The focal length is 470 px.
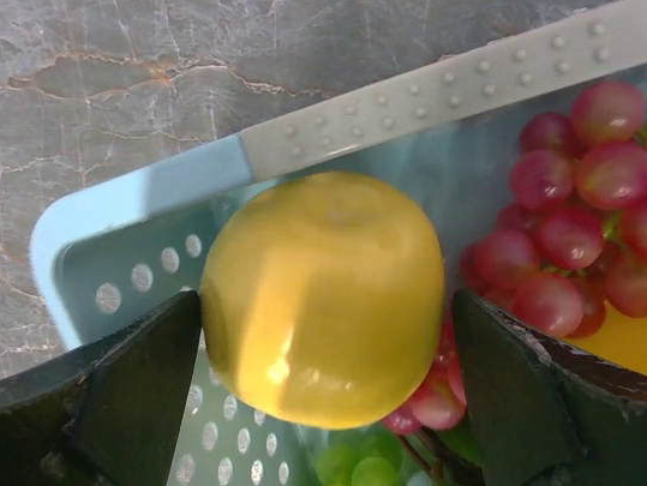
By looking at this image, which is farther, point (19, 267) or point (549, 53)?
point (19, 267)

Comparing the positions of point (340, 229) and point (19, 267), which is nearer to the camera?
point (340, 229)

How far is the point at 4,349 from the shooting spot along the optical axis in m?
0.240

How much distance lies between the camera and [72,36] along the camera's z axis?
0.185m

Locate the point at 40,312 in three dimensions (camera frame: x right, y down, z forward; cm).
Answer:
(-13.7, 3.4, 22.8)

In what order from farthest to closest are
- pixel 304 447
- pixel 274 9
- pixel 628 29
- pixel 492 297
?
pixel 304 447
pixel 274 9
pixel 492 297
pixel 628 29

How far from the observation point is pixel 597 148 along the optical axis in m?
0.133

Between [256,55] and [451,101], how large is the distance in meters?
0.109

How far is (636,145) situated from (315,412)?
11.6 centimetres

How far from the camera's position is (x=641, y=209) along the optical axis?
126 millimetres

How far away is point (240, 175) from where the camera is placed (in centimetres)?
9.7

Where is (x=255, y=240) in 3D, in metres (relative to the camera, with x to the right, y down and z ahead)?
(-0.018, -0.001, 0.121)

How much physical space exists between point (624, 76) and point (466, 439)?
12.7 cm

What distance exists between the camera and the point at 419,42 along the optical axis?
6.30 inches

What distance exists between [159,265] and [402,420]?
0.094 metres

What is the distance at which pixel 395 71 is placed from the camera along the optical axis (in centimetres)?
16.4

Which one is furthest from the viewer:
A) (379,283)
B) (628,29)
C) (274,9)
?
(274,9)

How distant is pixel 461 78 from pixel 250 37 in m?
0.111

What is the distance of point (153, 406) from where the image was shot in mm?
109

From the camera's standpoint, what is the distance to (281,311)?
117mm

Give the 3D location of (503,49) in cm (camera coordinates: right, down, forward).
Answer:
(3.2, -3.4, 8.1)

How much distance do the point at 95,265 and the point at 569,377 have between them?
10.8cm

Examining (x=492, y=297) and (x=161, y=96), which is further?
(x=161, y=96)
